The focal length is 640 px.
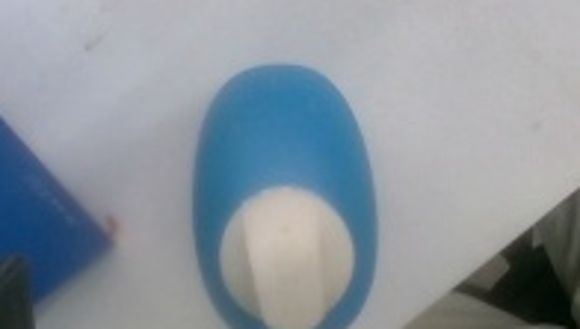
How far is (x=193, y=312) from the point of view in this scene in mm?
349

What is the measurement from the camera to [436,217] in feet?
1.141

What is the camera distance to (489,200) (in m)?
0.348

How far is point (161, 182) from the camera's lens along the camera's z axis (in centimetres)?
34.2

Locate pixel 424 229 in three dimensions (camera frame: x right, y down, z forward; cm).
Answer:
(7.2, 3.6, 34.8)

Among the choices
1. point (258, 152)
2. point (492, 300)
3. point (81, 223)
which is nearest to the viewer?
point (258, 152)

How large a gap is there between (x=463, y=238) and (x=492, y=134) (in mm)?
56

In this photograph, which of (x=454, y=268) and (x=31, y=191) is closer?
(x=31, y=191)

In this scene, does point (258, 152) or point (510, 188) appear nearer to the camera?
point (258, 152)

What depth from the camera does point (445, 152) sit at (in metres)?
0.345

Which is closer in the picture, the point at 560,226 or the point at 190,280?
the point at 190,280

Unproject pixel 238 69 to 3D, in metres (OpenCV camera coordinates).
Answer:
(-0.027, -0.048, 0.339)

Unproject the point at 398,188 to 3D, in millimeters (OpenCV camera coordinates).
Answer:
(57, 13, 346)

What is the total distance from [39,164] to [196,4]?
11.6 cm

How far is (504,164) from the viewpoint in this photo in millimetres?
347

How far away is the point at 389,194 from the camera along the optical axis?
34.7 centimetres

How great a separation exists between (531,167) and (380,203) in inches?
3.15

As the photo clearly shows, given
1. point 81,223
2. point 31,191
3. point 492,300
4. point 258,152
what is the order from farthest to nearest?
1. point 492,300
2. point 81,223
3. point 31,191
4. point 258,152

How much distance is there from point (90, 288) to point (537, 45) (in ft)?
0.878

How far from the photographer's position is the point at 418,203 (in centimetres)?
34.7

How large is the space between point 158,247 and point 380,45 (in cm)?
15.7

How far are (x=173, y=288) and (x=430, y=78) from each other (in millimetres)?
176

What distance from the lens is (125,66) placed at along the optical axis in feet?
1.105
